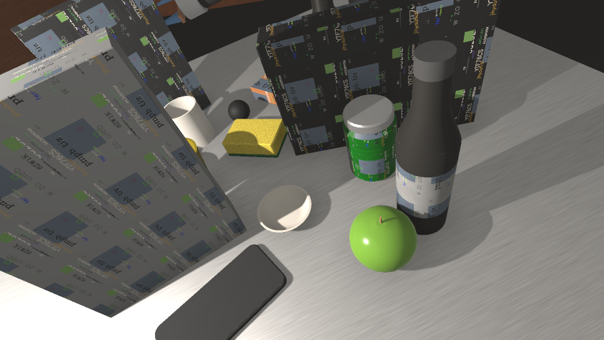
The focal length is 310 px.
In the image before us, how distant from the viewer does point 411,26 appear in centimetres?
37.0

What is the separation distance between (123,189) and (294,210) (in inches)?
8.69

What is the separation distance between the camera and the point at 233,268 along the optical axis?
411mm

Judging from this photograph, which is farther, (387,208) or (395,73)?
(395,73)

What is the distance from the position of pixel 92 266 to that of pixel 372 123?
1.183ft

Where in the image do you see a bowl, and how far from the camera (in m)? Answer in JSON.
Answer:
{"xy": [284, 208], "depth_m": 0.459}

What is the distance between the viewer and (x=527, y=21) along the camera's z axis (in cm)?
196.3

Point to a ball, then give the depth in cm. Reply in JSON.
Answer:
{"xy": [238, 110], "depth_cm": 59.5}

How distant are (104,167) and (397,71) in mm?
357

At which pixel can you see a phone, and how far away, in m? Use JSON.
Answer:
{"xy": [226, 299], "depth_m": 0.385}

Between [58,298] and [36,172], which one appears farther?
[58,298]

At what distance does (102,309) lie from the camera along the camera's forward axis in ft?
1.304

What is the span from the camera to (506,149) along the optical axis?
439 mm

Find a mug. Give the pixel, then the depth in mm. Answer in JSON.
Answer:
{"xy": [191, 121], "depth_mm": 559}

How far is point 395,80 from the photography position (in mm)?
424

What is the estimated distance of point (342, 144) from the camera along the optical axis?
0.512 metres

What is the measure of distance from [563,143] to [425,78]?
0.319 metres

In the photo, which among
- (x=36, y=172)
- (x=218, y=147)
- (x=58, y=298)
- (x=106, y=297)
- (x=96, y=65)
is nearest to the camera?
(x=96, y=65)

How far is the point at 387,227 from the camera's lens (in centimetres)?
33.0

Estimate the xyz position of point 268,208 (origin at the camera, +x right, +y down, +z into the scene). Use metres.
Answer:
(-0.049, 0.056, 0.461)

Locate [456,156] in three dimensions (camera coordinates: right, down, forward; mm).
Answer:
(145, -13, 293)
